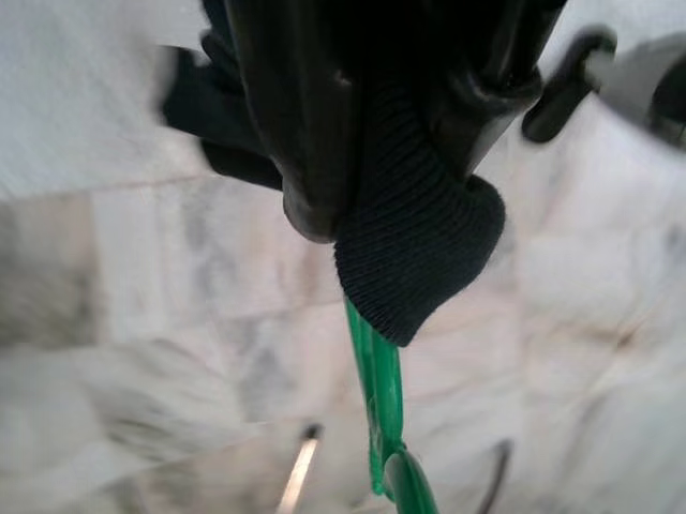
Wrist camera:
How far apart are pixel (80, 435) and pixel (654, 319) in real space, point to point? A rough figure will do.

Somewhere around 127 cm.

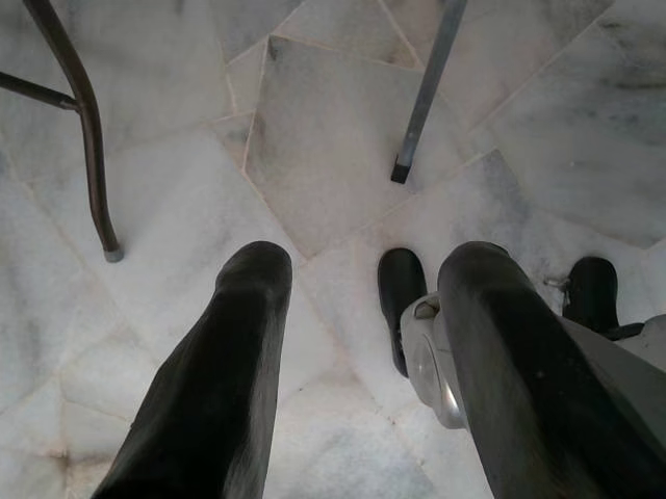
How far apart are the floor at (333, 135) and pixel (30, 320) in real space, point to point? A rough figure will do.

Somewhere around 54 cm.

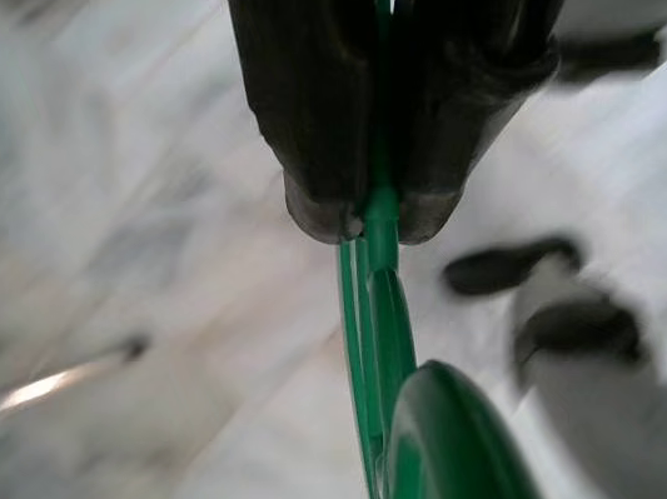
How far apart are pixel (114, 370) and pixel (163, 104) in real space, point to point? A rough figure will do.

Somewhere around 44 cm.

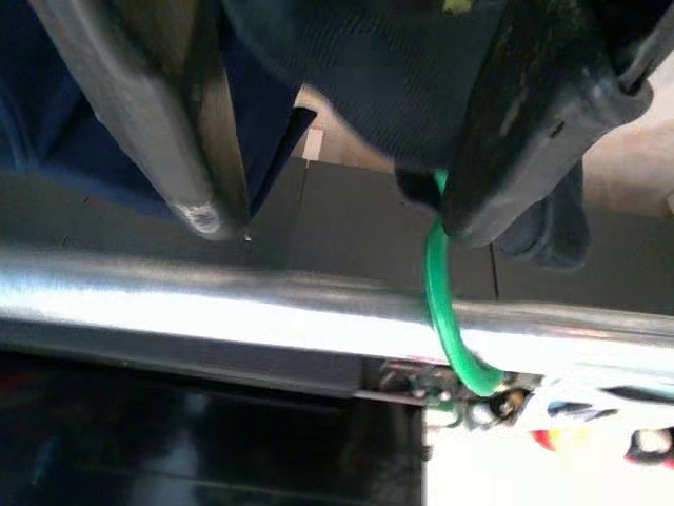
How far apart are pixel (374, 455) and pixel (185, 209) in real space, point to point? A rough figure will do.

Somewhere around 87 cm.

